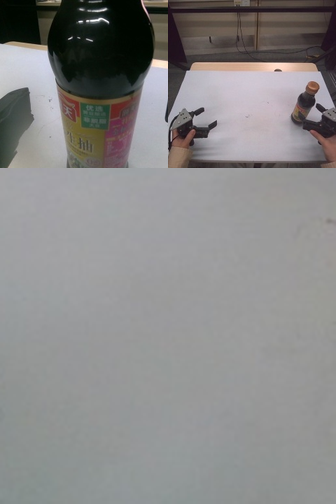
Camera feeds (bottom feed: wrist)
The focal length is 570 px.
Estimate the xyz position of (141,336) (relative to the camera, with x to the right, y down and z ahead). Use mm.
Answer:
(-12, 0, 256)

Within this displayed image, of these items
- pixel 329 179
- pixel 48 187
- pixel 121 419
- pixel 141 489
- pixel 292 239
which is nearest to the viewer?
pixel 141 489

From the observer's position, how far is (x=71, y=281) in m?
0.288

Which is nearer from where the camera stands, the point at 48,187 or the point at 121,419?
the point at 121,419

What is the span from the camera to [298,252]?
32.9 cm

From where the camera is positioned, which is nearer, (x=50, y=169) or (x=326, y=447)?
(x=326, y=447)

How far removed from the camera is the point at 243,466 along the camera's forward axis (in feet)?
0.658

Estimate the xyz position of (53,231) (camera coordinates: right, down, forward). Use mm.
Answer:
(-67, -61, 329)

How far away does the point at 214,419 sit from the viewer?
8.58 inches

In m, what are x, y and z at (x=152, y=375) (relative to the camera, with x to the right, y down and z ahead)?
(-0.006, 0.016, 0.235)

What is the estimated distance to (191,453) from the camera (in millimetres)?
204

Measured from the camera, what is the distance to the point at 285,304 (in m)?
0.283

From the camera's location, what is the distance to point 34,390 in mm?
224

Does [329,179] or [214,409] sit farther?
[329,179]

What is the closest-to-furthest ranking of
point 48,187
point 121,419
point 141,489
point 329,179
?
1. point 141,489
2. point 121,419
3. point 48,187
4. point 329,179

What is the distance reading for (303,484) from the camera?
0.195 meters

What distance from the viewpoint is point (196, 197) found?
0.381m

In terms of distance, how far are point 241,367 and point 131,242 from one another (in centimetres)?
11.9

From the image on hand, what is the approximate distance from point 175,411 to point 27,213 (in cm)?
18.5

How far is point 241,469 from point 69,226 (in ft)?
0.641

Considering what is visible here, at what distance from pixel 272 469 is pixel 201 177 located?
0.888 ft

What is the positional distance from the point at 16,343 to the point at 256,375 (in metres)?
0.103

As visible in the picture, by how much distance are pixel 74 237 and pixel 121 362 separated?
0.115 metres
